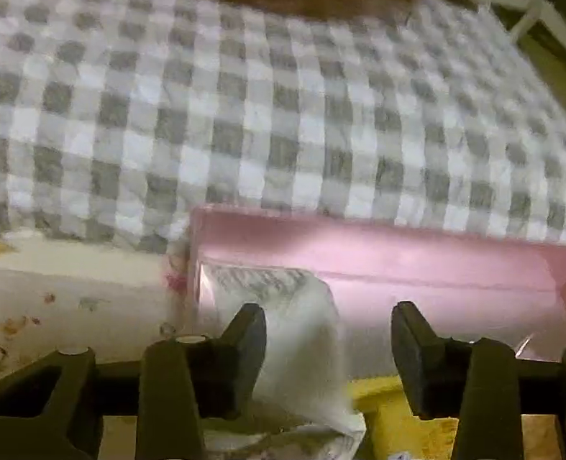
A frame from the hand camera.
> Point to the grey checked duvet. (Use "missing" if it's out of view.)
(185, 92)
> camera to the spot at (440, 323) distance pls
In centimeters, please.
30.0 centimeters
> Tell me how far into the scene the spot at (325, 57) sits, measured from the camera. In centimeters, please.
32.3 centimeters
